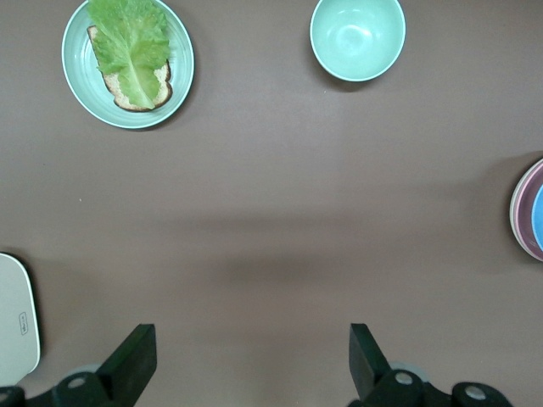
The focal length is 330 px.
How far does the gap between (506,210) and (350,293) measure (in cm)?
30.1

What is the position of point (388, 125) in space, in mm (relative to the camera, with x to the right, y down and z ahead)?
(185, -132, 531)

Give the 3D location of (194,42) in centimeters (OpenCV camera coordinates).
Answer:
(-12.4, -25.7, 51.1)

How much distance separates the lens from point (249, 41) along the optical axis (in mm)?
510

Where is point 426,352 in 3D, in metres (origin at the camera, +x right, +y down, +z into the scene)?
(0.280, 0.268, 0.601)

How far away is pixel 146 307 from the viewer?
1.934ft

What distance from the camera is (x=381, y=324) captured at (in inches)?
23.30

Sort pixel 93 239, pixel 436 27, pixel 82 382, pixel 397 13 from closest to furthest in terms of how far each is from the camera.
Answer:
pixel 82 382 < pixel 397 13 < pixel 436 27 < pixel 93 239

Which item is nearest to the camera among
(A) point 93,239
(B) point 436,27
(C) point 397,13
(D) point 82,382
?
(D) point 82,382

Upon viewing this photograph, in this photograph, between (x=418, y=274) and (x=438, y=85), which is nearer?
(x=438, y=85)

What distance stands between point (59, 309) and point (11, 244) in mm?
142

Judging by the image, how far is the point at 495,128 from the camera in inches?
20.92

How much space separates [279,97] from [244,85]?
59mm

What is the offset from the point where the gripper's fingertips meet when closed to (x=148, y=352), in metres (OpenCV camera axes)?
(-0.045, 0.001, -0.022)

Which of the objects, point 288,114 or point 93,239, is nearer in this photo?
point 288,114

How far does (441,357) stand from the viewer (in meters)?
0.603

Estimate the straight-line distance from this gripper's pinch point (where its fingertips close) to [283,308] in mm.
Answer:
440

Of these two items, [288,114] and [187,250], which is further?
[187,250]

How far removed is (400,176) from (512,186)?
0.192m

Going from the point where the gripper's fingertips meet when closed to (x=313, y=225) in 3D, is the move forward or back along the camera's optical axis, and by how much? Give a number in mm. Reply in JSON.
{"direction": "forward", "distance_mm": 396}

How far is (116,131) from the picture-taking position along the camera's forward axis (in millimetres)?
535

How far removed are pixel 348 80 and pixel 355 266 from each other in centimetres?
30.5

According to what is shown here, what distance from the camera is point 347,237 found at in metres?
0.564

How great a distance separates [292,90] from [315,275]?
12.37 inches

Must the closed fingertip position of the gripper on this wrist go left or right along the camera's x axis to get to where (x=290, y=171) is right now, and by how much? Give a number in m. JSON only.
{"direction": "right", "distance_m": 0.037}

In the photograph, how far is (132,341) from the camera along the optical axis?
13.1 cm

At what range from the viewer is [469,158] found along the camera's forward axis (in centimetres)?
54.0
